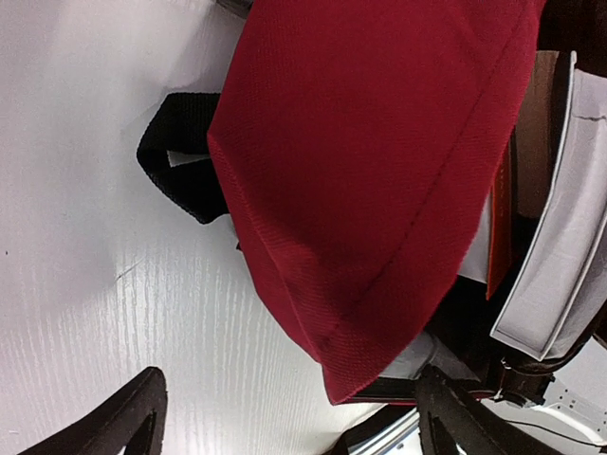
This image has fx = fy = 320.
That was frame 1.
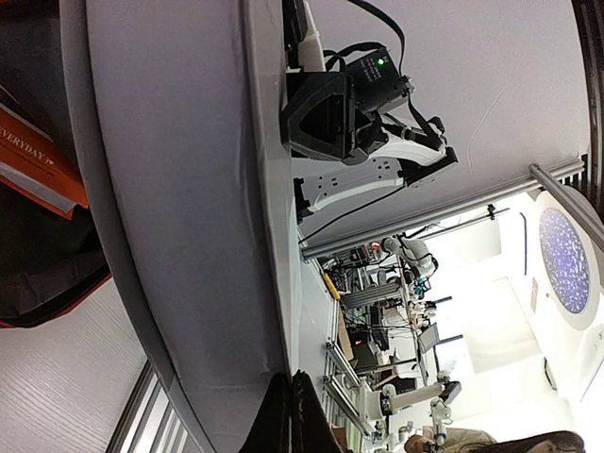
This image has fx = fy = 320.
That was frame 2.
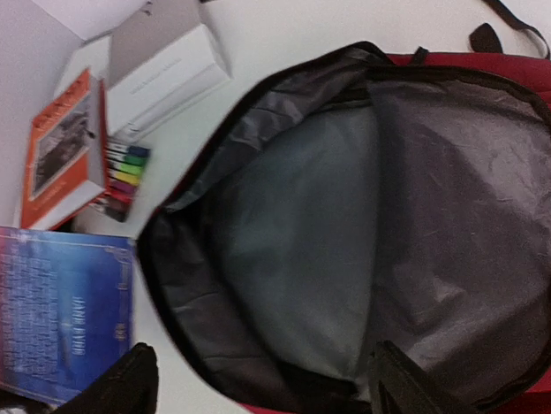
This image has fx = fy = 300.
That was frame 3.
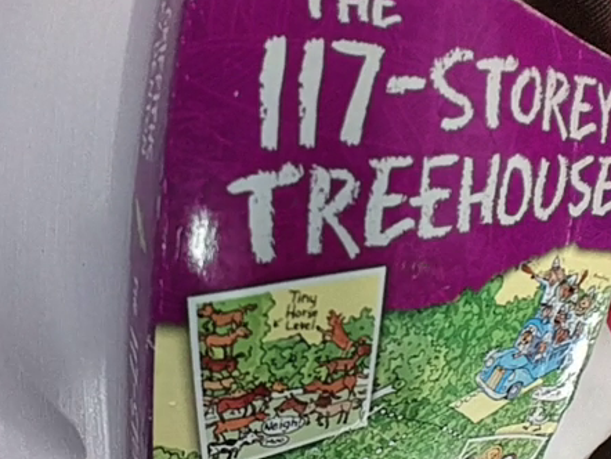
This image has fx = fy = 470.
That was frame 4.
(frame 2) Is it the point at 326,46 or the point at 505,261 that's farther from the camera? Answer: It's the point at 505,261.
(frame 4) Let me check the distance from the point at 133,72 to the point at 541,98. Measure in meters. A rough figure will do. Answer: I'd say 0.09 meters.
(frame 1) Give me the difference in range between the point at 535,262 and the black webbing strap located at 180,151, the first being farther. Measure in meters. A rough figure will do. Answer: by 0.03 meters
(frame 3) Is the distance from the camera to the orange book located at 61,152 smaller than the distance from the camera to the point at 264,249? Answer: no
